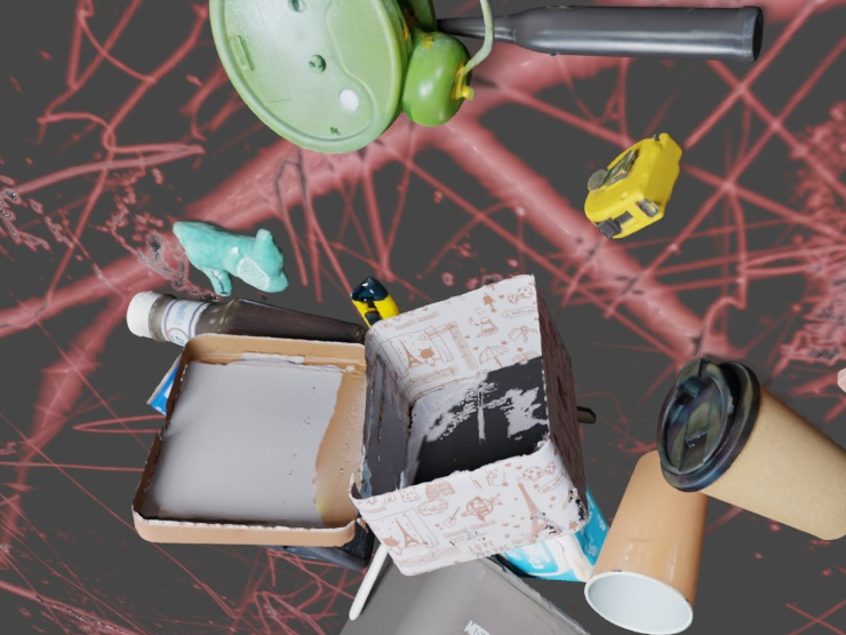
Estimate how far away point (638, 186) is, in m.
0.570
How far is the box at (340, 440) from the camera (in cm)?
67.8
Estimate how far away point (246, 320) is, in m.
0.787
